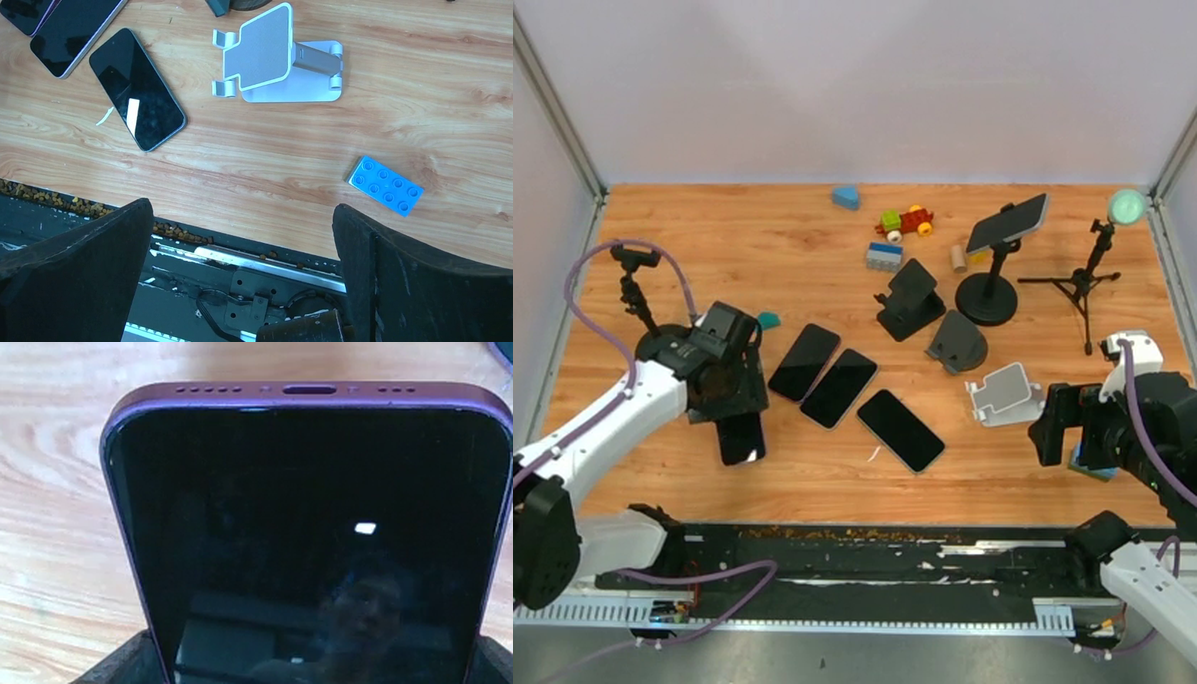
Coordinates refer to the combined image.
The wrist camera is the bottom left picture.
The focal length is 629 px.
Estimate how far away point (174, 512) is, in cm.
11.0
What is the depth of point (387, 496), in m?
0.11
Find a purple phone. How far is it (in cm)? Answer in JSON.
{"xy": [310, 555], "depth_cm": 11.7}
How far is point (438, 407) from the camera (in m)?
0.10
